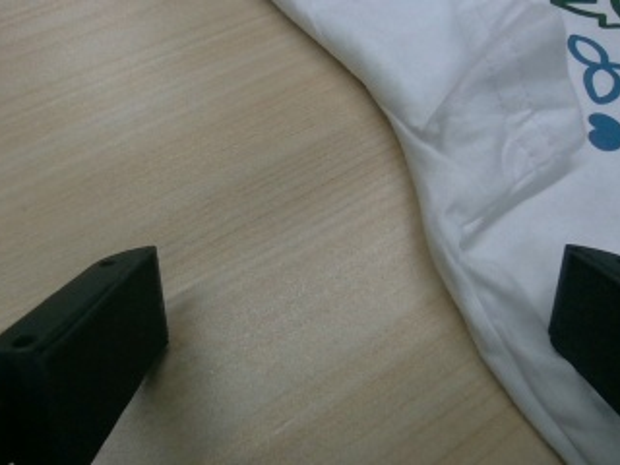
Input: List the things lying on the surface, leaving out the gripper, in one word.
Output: Cloth
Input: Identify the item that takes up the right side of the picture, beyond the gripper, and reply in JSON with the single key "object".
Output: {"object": "white fabric with printed designs"}
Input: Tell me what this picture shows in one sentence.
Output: Two dark gripper fingers are held over a light wood-grain surface, with a piece of white printed fabric lying on the right.
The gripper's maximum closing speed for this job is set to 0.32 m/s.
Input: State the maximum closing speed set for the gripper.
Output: 0.32 m/s
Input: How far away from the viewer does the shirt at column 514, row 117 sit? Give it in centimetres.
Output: 10.1 centimetres
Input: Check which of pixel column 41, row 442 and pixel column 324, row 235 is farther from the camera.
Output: Pixel column 324, row 235
